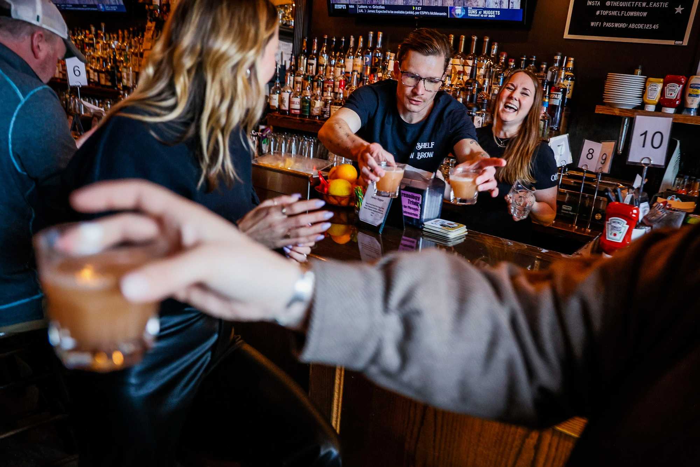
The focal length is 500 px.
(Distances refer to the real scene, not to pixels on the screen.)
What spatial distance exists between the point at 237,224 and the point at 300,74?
316cm

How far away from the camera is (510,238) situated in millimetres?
2930

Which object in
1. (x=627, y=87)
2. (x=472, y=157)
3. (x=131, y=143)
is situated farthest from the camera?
(x=627, y=87)

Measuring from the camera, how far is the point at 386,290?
0.71m

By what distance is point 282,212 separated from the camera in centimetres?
150

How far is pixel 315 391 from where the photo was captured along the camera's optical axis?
6.21 ft

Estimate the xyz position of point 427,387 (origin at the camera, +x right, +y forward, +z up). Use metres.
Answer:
(0.12, 0.75, -0.23)

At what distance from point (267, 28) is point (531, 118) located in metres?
2.24

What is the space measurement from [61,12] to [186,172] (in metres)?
6.66

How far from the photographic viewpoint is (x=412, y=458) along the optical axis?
1.71 m

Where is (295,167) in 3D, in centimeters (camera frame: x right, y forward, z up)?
(-35, 317, 42)

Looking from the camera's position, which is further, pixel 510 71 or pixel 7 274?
pixel 510 71

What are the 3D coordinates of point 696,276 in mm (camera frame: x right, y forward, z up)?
(467, 672, -58)

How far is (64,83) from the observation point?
5.87 m

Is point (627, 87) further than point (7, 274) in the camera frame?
Yes

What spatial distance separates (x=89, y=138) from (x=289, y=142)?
2416 mm

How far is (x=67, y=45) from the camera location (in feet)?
7.86

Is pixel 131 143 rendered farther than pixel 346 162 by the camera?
No

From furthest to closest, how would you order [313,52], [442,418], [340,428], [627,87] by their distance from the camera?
[313,52], [627,87], [340,428], [442,418]

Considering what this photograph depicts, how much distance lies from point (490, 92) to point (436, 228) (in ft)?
6.25

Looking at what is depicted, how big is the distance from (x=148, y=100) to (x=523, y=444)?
4.66ft

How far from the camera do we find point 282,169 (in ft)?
9.41

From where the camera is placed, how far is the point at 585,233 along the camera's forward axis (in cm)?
295
